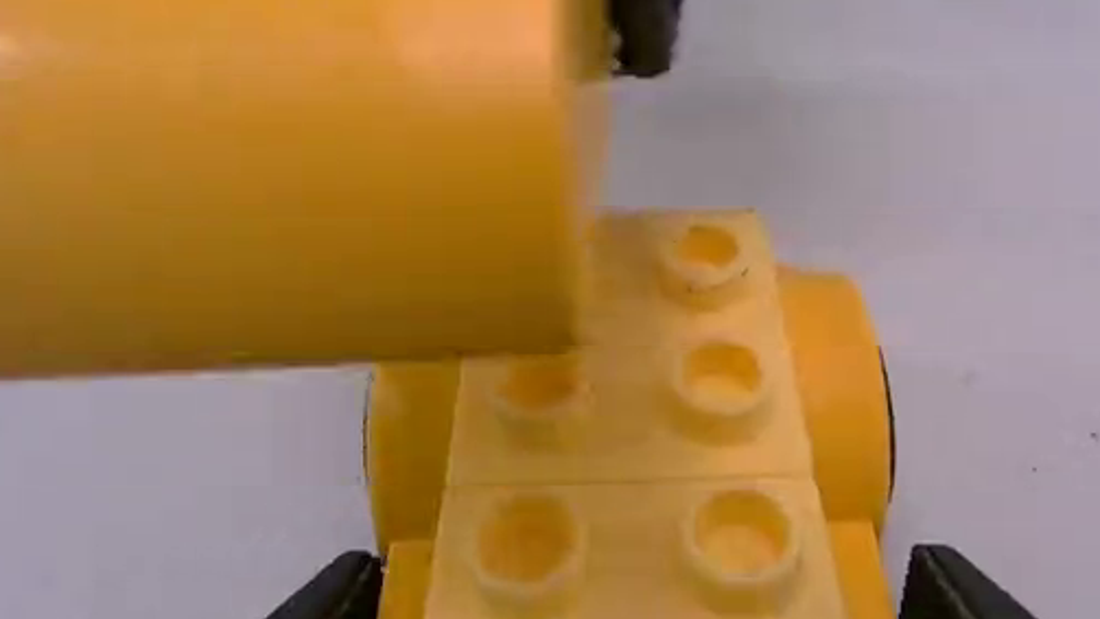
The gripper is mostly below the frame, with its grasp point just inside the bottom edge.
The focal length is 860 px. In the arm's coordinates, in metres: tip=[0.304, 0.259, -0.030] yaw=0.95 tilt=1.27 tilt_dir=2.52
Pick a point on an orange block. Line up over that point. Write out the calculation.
Orange block: at (270, 136)
Going straight down, the gripper lands at: (660, 600)
Error right in the image ≈ -0.018 m
Error up in the image ≈ -0.011 m (as if seen from straight overhead; perspective puts the point's pixel above the landing spot)
Image right, in the arm's axes = (cos(yaw), sin(yaw)) = (cos(0.95), sin(0.95)) = (0.582, 0.813)
Image up, in the arm's axes = (-sin(yaw), cos(yaw)) = (-0.813, 0.582)
Move = error right × image right + error up × image up = -0.018 × (0.582, 0.813) + (-0.011) × (-0.813, 0.582) = (-0.002, -0.021) m
Goal = tip + move = (0.304, 0.259) + (-0.002, -0.021) = (0.302, 0.238) m
Length of the move = √((-0.002)² + (-0.021)²) = 0.021 m
Lined up already (within 0.02 m)? 0.021 ≥ 0.02, so no
